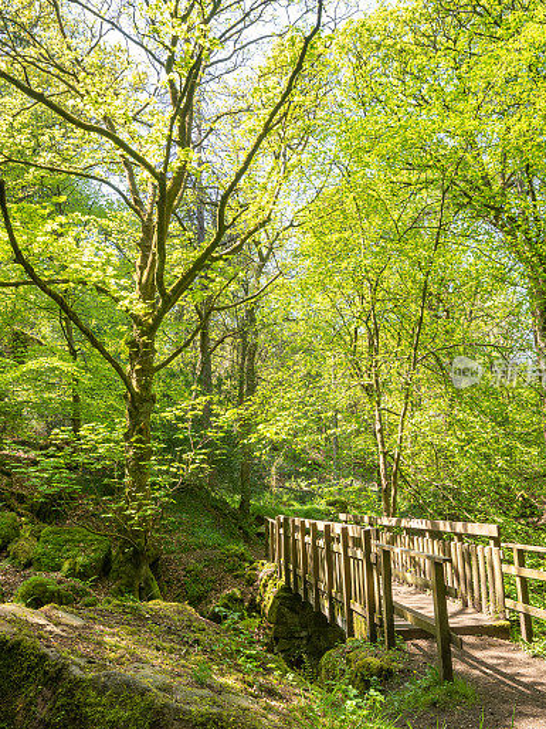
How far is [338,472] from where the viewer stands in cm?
2076

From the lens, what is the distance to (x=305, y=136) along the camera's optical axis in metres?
12.4

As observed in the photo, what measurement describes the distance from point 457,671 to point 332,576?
89.2 inches

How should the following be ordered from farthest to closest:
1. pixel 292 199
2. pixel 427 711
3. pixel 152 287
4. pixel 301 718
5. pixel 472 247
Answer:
1. pixel 292 199
2. pixel 472 247
3. pixel 152 287
4. pixel 427 711
5. pixel 301 718

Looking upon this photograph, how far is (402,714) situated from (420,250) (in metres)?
7.59

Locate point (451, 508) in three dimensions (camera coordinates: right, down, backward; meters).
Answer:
(3.74, 3.01, -11.57)

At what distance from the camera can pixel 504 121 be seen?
435 inches

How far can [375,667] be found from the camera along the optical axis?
5580 mm

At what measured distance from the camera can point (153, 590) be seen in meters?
8.82

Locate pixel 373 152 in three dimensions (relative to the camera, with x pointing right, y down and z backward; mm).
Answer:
(1931, -4057, -10683)

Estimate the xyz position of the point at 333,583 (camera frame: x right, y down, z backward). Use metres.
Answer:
(0.85, 3.05, -7.69)

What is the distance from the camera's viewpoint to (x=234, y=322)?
21.5 metres

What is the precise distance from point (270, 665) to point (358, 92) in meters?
11.6

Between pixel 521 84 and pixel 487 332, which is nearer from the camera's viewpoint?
pixel 521 84

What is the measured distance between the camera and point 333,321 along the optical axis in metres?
12.6

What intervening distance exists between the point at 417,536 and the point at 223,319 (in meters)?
13.1

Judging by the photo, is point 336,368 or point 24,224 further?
point 336,368

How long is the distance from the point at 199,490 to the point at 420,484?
6891 millimetres

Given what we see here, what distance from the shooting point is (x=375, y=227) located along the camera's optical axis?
35.5 ft

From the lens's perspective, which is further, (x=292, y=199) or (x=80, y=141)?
(x=292, y=199)

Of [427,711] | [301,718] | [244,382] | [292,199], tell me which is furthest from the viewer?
[244,382]

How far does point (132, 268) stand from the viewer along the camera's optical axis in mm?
14649

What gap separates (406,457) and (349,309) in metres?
3.45
